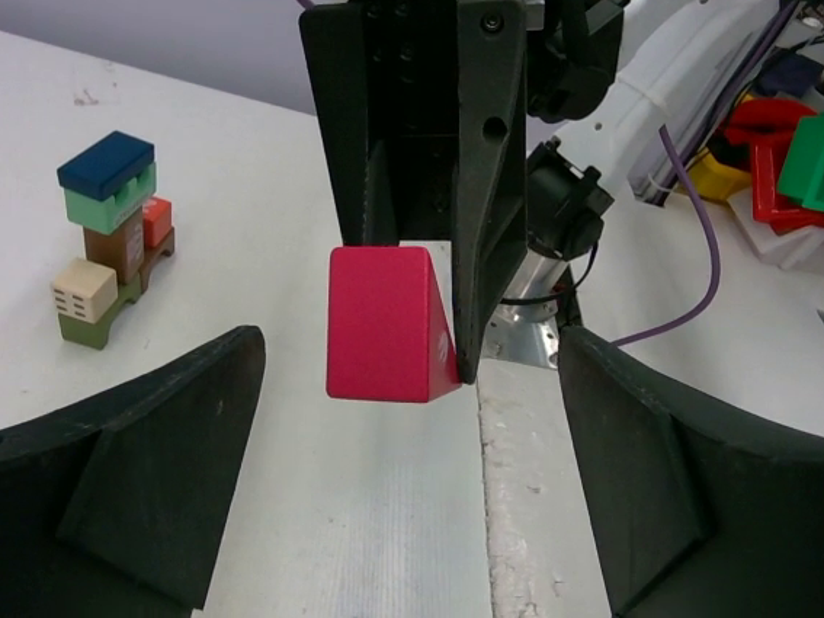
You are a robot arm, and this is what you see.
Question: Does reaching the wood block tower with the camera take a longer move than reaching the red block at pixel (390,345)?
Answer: yes

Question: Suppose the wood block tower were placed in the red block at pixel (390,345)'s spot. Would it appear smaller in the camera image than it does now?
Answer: no

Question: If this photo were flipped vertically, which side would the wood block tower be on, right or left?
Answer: left

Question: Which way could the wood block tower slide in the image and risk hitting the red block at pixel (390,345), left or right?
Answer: right

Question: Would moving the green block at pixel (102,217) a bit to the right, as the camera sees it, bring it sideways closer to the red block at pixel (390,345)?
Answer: yes

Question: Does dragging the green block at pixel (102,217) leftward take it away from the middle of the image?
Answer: yes

